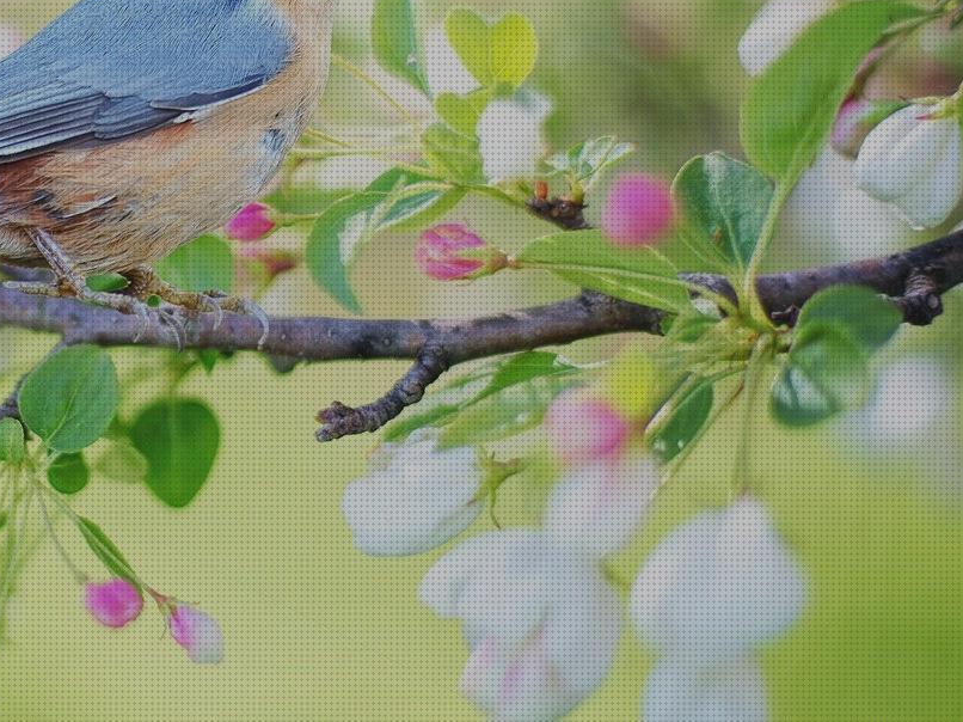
Prompt: which of the bird at pixel (133, 95) and the white blossom at pixel (717, 586) does the camera see from farther away
Response: The bird

Prompt: What is the depth value of the green leaf at pixel (811, 87)?
Response: 328 millimeters

Prompt: Is the spot at (179, 16) nearer to the camera than the spot at (443, 458), or the other way round?
Response: The spot at (443, 458)

Prompt: distance camera the spot at (488, 54)
Response: 391 millimeters

Prompt: Could you work out the distance between the white blossom at pixel (717, 586) and the green leaf at pixel (811, 87)?
Response: 74 millimeters

Prompt: Depth estimate for the spot at (275, 102), please.
Response: 413 millimeters

Prompt: Between the spot at (443, 458) and the bird at pixel (133, 95), what's the distance?
Response: 100 millimeters

Prompt: how far is the spot at (275, 102) from the spot at (488, 54) in real life
Response: 44 millimeters

